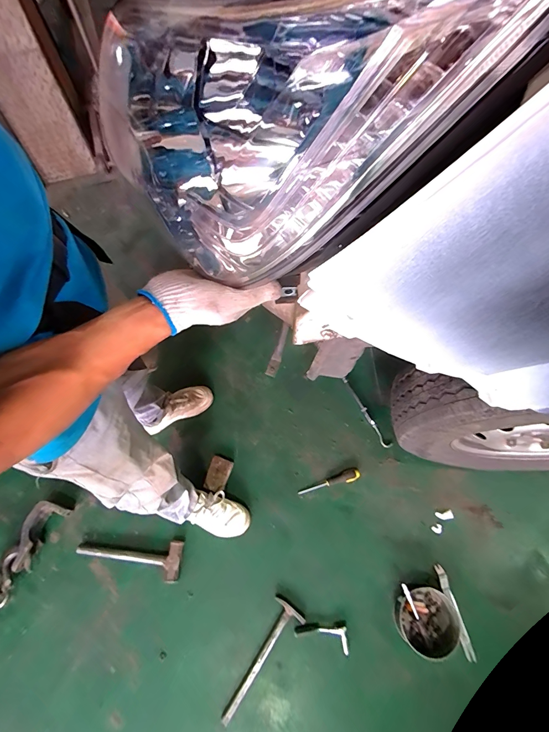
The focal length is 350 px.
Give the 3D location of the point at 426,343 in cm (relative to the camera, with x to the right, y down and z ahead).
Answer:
(17.7, -2.6, 40.7)

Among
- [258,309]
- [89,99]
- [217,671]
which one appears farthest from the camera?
[89,99]

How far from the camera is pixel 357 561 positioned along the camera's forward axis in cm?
102.7

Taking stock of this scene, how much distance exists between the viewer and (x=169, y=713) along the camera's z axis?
879 mm

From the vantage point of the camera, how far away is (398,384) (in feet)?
2.991

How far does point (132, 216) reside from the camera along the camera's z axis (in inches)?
68.00

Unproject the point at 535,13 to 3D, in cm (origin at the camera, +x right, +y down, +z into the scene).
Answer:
(14.5, -19.6, 19.4)

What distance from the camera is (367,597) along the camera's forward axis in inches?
38.57

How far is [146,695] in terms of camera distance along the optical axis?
90.2 cm

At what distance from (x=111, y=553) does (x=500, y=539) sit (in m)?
1.173

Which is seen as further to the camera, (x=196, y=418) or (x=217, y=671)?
(x=196, y=418)

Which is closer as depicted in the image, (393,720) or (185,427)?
(393,720)

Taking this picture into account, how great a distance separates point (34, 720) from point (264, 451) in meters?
0.890

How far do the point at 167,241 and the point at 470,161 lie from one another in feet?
5.606

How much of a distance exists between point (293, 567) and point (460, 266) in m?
1.004

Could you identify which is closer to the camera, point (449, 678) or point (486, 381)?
point (486, 381)

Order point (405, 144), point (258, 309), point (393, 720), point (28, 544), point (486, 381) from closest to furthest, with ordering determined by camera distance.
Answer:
point (405, 144) < point (486, 381) < point (393, 720) < point (28, 544) < point (258, 309)

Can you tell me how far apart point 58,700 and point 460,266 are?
4.383ft

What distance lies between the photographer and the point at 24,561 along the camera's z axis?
1.020 m

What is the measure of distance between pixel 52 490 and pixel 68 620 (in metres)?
0.378

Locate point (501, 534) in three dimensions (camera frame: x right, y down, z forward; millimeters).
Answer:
(687, 511, 1056)

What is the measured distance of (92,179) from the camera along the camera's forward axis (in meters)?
1.710

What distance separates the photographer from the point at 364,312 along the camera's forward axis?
14.94 inches
